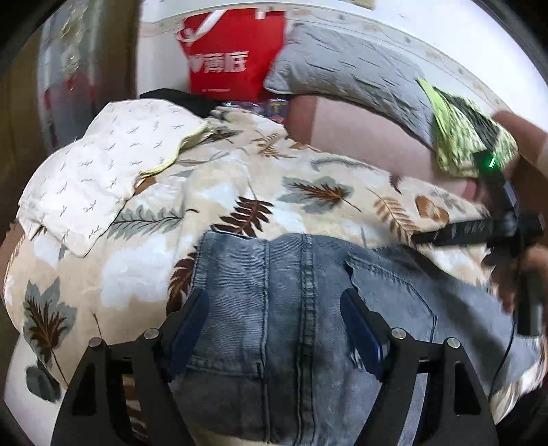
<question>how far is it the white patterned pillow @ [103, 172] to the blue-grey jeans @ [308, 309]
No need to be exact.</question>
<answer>~37 cm</answer>
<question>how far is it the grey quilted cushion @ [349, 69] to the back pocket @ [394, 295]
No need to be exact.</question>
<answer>~62 cm</answer>
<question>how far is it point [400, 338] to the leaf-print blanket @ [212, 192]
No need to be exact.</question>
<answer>~25 cm</answer>
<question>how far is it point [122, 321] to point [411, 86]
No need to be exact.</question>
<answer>~86 cm</answer>
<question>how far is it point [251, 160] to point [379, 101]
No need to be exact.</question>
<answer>~46 cm</answer>
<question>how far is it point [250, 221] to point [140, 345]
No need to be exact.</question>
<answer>~23 cm</answer>
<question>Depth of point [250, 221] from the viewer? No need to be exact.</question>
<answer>~28 cm</answer>
